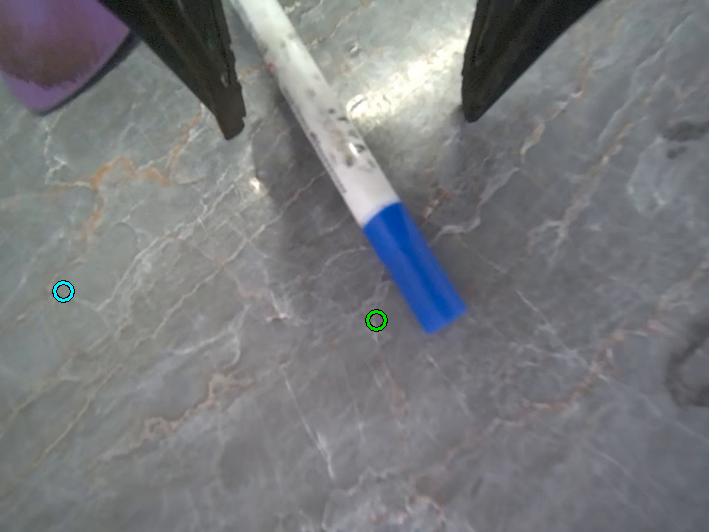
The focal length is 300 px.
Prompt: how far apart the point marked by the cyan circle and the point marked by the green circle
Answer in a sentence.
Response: The distance separating the point marked by the cyan circle and the point marked by the green circle is roughly 106 mm.

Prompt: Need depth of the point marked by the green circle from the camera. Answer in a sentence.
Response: From the lens, the point marked by the green circle is about 89 mm away.

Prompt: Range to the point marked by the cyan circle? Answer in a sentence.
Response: The point marked by the cyan circle sits 99 mm from the camera.

